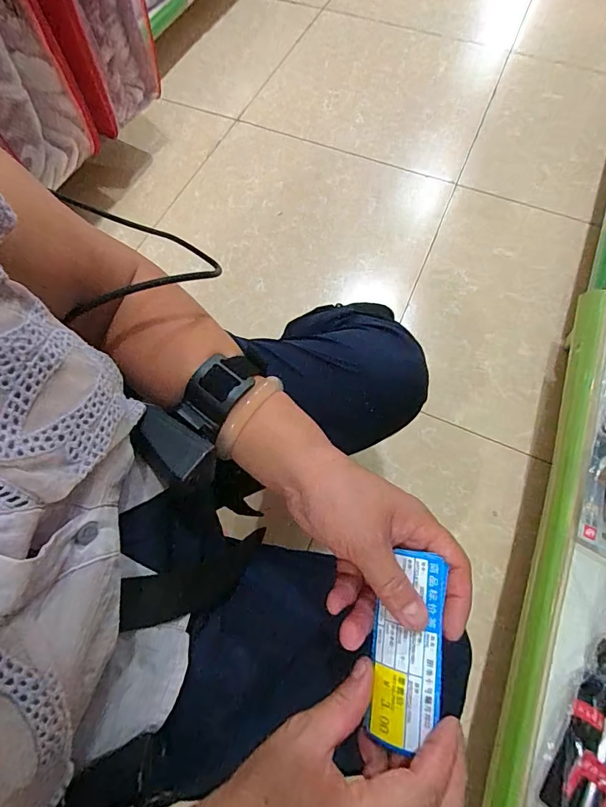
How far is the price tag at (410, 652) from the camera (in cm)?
25.0
